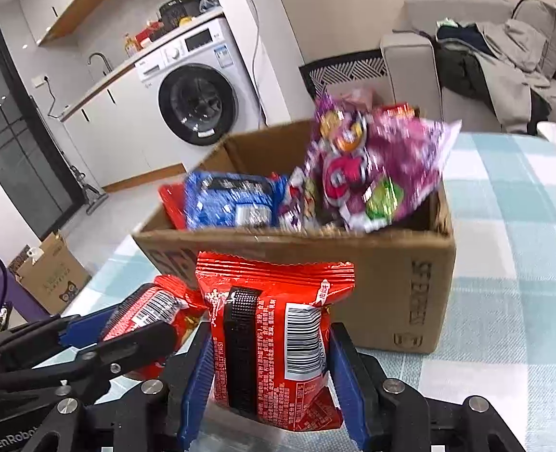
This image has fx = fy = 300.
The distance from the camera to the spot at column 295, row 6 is 1588 millimetres.
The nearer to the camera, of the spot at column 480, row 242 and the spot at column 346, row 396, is the spot at column 346, row 396.
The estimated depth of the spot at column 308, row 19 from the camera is 1634 millimetres.
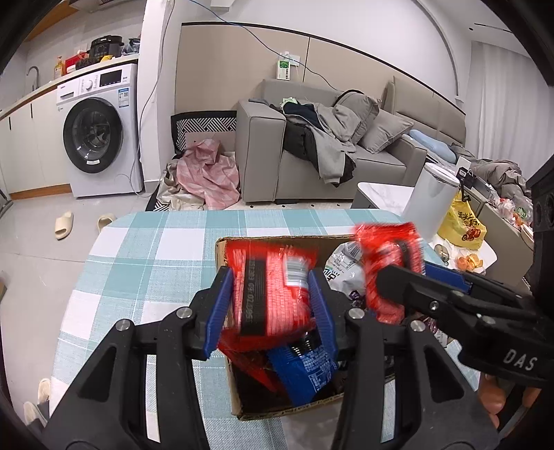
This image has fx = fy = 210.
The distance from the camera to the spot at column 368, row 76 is 2058 millimetres.
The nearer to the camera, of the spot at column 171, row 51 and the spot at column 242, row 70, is the spot at column 171, row 51.
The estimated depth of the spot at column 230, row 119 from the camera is 2143 millimetres.
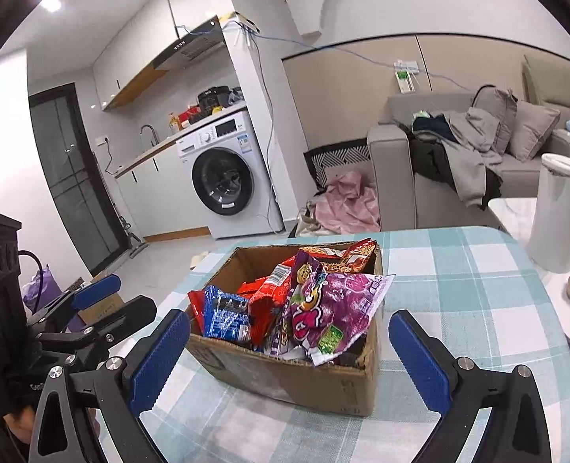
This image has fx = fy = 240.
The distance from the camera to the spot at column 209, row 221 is 2118 millimetres.
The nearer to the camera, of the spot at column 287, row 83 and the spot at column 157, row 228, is the spot at column 287, row 83.
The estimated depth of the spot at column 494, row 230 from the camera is 365 millimetres.
